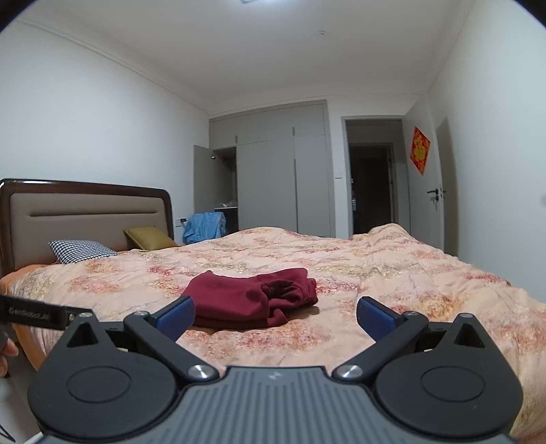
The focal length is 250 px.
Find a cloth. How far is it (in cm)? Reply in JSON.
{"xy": [203, 225], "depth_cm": 302.7}
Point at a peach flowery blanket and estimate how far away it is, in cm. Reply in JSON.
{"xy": [384, 264], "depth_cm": 80.4}
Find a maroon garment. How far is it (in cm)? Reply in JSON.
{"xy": [260, 301], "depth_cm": 41.7}
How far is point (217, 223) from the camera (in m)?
3.03
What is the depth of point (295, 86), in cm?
306.7
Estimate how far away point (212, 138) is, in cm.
352.3
